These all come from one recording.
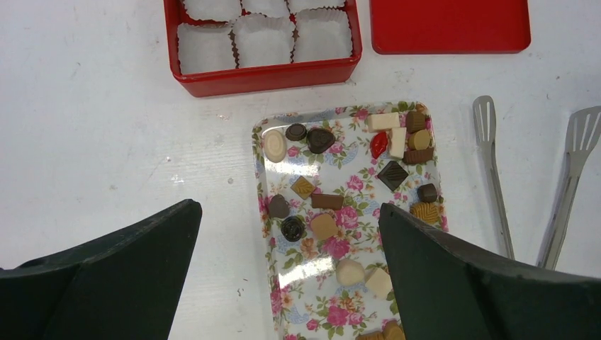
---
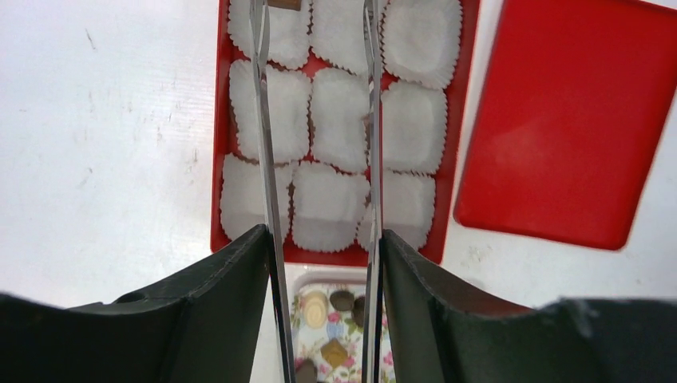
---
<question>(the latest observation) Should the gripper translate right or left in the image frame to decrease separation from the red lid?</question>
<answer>right</answer>
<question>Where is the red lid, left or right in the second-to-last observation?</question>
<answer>right</answer>
